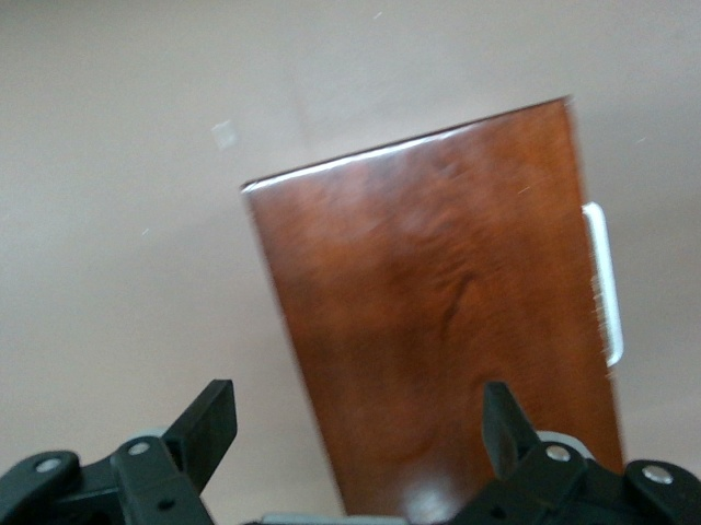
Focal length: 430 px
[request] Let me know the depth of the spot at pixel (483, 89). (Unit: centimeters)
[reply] 50.6 cm.
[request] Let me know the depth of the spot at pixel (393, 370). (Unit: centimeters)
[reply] 35.8 cm.
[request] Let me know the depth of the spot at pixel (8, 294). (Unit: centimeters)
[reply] 57.0 cm.
